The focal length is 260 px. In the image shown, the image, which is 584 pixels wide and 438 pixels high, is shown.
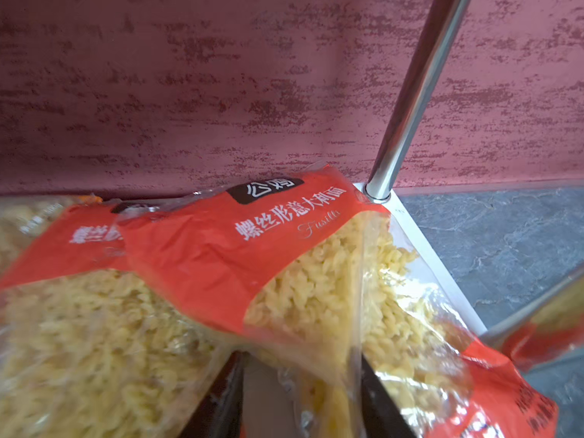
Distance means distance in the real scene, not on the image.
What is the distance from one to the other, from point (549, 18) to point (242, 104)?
1.038 ft

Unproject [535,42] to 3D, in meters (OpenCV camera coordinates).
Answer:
(0.254, -0.172, 0.263)

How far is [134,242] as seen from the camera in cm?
12.8

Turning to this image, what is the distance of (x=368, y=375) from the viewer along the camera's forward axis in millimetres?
78

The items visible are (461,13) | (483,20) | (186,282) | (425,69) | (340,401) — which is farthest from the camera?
(483,20)

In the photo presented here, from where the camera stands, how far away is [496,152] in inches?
14.65

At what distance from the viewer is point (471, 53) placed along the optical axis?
0.869 feet

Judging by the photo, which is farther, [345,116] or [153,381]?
[345,116]

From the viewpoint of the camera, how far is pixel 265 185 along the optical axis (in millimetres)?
159

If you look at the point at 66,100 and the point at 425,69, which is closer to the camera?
the point at 425,69

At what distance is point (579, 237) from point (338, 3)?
408 mm

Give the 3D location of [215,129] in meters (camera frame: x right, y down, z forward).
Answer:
(-0.090, -0.097, 0.303)

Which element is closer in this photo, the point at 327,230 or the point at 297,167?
the point at 327,230

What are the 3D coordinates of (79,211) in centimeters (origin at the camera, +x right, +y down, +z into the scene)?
(-15.5, -0.5, 19.0)

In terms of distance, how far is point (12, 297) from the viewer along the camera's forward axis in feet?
0.47

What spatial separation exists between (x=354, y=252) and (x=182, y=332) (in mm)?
97

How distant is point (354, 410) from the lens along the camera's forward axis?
0.09m

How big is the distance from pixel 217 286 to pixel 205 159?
0.25 meters

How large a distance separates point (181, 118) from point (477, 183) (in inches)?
16.50

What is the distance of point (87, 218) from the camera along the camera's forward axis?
0.18 m

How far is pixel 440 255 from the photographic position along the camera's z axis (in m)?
0.31

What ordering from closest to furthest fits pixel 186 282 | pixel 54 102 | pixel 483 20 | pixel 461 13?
pixel 186 282
pixel 461 13
pixel 483 20
pixel 54 102

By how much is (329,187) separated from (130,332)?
131 millimetres
